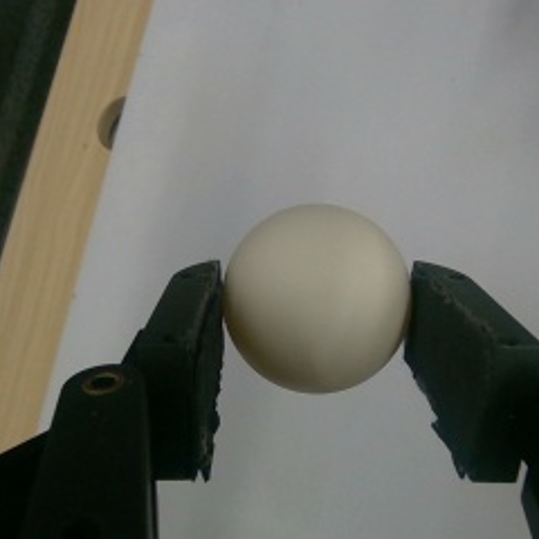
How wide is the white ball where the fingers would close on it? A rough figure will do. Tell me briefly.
Probably around 0.04 m.
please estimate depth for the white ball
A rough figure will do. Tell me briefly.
0.09 m or so.
